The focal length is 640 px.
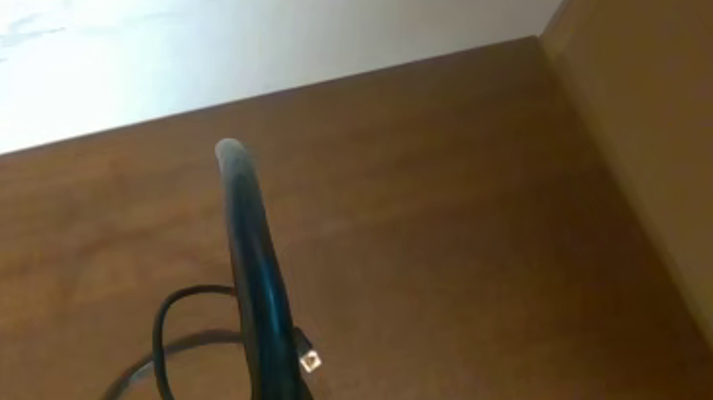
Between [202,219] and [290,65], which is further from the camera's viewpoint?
[290,65]

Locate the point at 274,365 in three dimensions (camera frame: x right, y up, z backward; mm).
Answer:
(-11, -21, -80)

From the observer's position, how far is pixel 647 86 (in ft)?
1.82

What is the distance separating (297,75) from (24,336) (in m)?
0.32

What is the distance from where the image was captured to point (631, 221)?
1.923ft

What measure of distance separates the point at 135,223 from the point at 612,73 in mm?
434

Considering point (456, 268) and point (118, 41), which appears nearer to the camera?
point (118, 41)

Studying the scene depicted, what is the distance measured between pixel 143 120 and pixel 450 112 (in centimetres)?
28.0

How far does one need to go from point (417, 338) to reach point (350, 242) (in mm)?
94

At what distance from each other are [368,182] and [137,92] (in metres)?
0.21

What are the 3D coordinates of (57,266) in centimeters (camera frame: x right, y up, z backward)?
(-23.8, -5.3, -48.0)

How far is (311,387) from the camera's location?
473 mm

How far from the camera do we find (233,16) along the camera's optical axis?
473 mm

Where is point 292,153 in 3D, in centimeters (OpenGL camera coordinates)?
(-5.8, 4.1, -55.9)

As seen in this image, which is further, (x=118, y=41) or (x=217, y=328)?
(x=217, y=328)

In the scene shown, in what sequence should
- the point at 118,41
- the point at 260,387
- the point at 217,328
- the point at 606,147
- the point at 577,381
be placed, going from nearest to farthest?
1. the point at 260,387
2. the point at 118,41
3. the point at 217,328
4. the point at 577,381
5. the point at 606,147

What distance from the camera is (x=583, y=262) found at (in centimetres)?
56.0

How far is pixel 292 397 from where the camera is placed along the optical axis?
0.08 metres

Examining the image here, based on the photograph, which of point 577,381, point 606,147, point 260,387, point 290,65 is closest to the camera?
point 260,387

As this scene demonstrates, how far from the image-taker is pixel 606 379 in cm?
51.6

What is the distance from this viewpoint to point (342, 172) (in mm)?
559

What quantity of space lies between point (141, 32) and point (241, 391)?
274 mm

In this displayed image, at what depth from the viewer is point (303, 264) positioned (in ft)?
1.69
